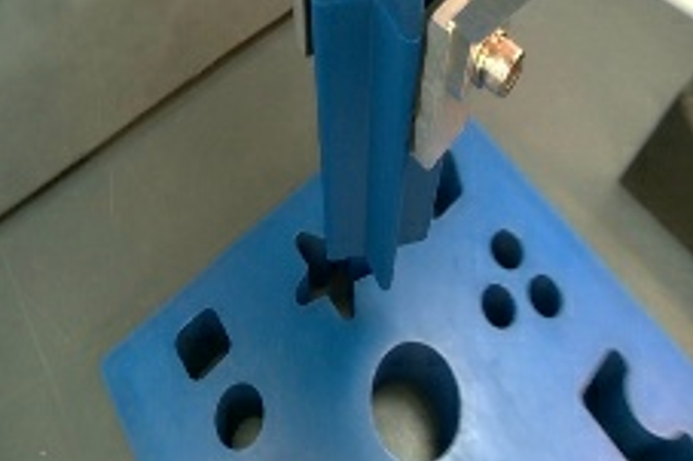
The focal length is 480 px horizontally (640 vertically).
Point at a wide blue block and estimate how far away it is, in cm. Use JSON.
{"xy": [572, 422], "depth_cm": 22.3}
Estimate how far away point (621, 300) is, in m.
0.250
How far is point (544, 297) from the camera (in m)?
0.260
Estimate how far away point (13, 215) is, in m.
0.316
